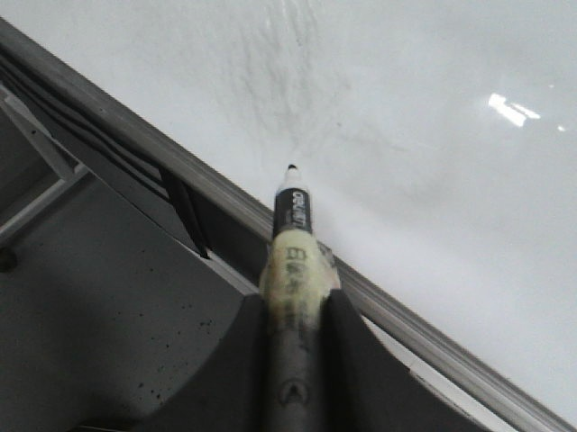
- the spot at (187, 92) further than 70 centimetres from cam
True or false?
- False
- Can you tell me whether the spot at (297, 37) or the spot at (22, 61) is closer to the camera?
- The spot at (297, 37)
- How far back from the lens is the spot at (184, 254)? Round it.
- 118 centimetres
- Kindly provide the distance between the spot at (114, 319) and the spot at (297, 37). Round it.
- 104 centimetres
